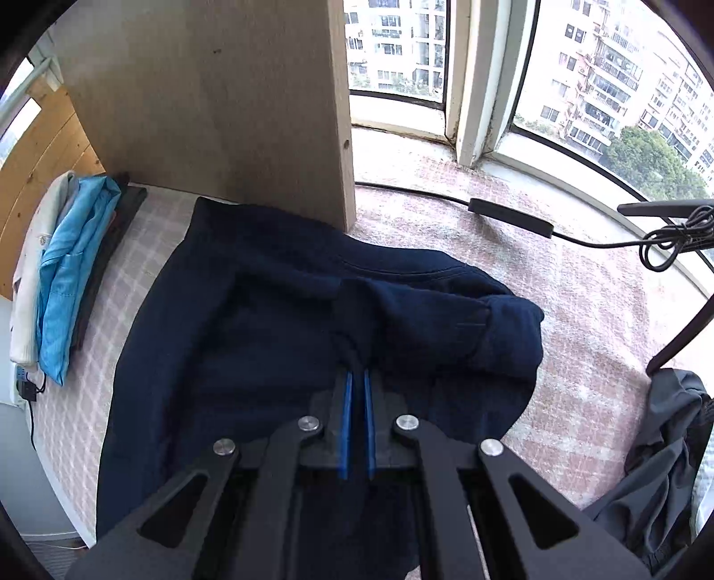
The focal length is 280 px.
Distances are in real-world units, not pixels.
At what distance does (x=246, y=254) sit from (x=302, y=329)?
0.079 meters

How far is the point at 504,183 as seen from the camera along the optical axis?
0.708 ft

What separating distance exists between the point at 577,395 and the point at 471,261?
0.440 ft

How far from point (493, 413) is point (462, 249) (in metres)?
0.119

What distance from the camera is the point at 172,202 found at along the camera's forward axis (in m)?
0.259

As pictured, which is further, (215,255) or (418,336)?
(215,255)

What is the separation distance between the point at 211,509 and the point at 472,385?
14.5 cm

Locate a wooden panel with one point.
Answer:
(223,112)

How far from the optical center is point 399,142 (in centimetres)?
24.5

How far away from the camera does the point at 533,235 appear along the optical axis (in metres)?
0.194

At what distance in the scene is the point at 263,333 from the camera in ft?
0.606

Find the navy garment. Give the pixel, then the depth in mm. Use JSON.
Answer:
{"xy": [250, 321], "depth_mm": 189}

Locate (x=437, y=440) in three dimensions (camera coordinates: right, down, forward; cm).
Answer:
(2.4, 4.3, 7.2)

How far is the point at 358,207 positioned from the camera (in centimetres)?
21.7

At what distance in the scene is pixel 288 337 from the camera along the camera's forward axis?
182 millimetres

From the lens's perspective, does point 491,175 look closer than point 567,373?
No

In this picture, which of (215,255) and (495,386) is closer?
(495,386)

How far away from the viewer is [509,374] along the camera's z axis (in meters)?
0.140

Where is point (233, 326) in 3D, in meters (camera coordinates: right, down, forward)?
(-0.094, 0.023, 0.190)
